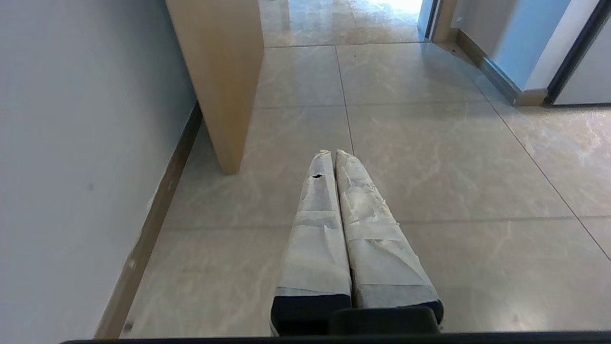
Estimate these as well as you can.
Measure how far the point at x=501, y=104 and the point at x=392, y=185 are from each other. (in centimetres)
71.0

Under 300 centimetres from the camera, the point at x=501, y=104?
Yes.

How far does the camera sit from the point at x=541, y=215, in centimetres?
89.7

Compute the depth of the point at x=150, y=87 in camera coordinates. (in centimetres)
89.3

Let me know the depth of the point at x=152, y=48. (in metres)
0.914

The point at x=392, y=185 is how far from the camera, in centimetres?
99.9

